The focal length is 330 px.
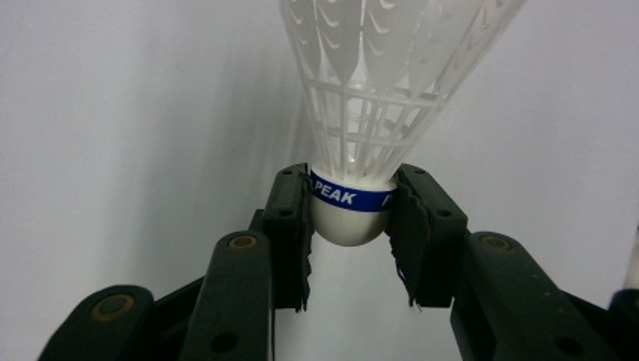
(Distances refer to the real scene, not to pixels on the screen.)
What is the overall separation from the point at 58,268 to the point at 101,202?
0.04 meters

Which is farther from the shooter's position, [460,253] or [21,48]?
[21,48]

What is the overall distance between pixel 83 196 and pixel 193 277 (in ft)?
0.24

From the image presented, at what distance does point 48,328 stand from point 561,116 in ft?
0.98

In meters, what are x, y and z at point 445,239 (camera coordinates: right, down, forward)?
(0.027, 0.013, 0.071)

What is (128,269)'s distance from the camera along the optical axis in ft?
0.57

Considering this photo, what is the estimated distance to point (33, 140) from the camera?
0.17 m

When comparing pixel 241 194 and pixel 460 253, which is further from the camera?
pixel 241 194

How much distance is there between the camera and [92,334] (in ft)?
0.17

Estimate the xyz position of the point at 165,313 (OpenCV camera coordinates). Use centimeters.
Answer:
(-3.0, 2.6, 6.3)

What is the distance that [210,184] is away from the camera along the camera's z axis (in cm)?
17.3

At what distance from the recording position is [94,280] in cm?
17.4

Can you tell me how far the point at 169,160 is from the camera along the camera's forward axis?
0.17 metres

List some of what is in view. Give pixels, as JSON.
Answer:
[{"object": "shuttlecock", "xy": [377, 97]}]

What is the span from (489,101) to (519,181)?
47 millimetres

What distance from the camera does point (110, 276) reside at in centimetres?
17.5

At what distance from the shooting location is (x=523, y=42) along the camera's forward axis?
0.569ft
